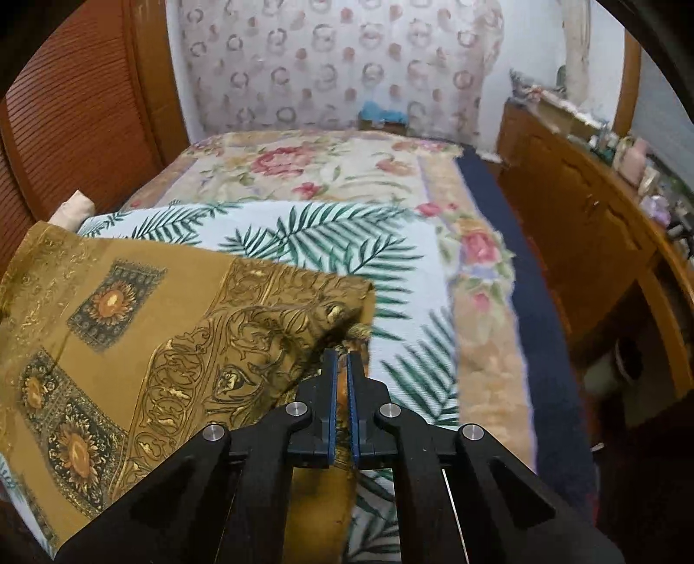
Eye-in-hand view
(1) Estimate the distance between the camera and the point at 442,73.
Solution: 1.26 m.
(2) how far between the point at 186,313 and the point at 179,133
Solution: 2.22 m.
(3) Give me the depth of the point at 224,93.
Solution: 1.52 m.
